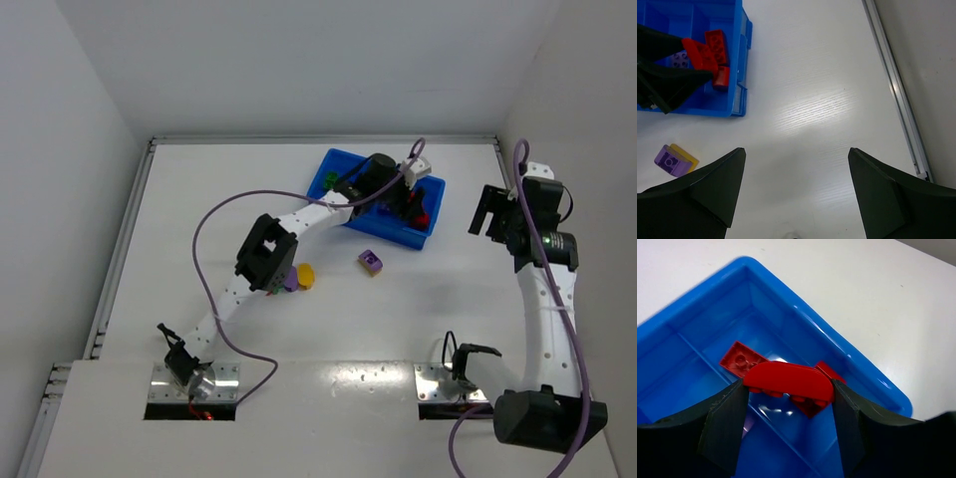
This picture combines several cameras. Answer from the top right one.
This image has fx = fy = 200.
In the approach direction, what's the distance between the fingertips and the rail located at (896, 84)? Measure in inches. 8.7 in.
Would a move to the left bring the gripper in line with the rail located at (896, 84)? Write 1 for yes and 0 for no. 0
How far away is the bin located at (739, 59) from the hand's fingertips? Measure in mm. 226 mm.
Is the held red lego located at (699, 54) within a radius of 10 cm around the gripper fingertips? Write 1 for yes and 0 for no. 0
